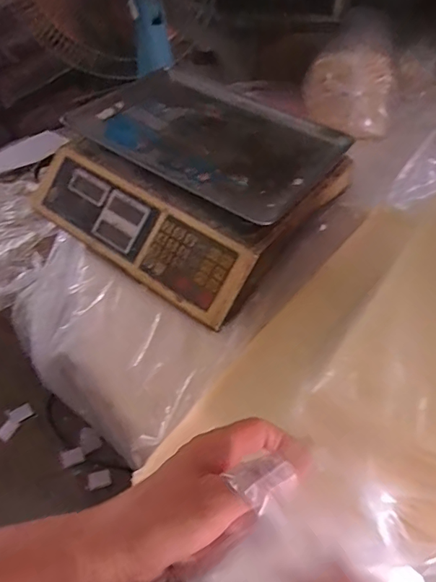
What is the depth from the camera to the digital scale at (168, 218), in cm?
59.6
